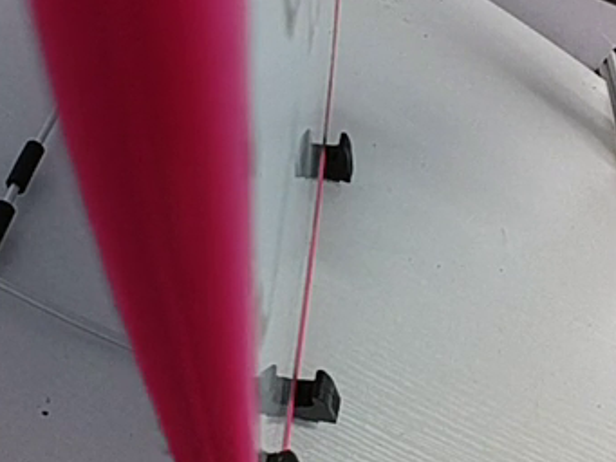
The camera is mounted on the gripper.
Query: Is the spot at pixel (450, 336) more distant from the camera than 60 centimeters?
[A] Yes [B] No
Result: [B] No
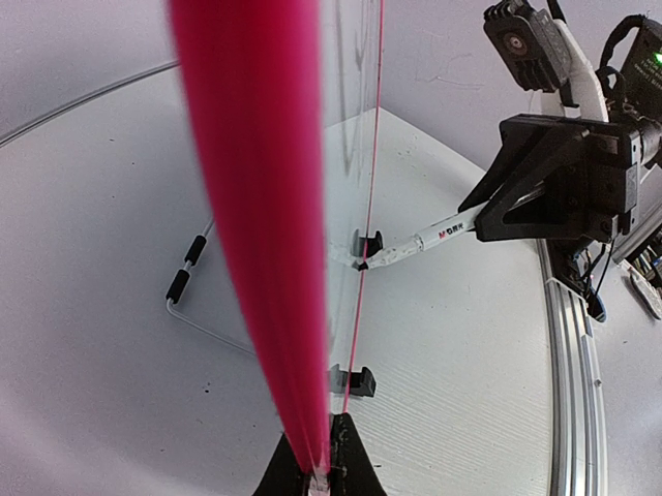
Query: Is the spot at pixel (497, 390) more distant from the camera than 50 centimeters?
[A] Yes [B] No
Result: [B] No
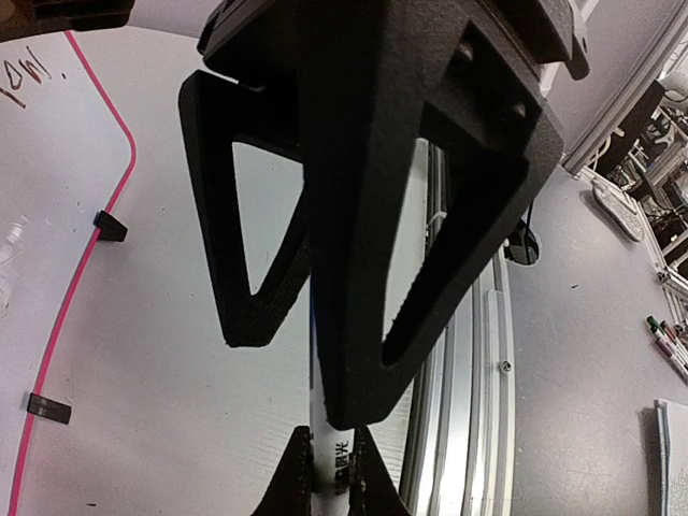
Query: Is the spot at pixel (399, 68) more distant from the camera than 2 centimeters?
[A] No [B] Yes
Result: [B] Yes
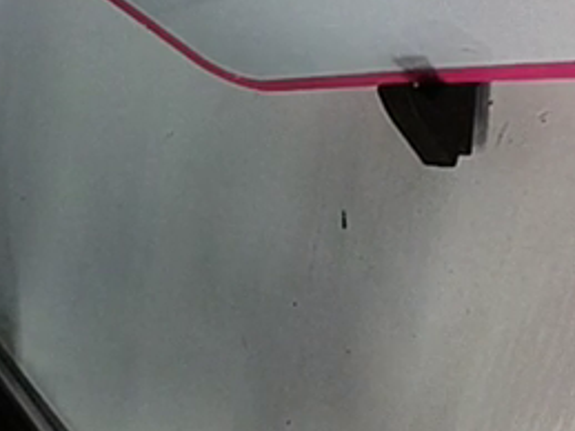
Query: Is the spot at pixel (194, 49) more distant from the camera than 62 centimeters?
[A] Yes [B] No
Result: [B] No
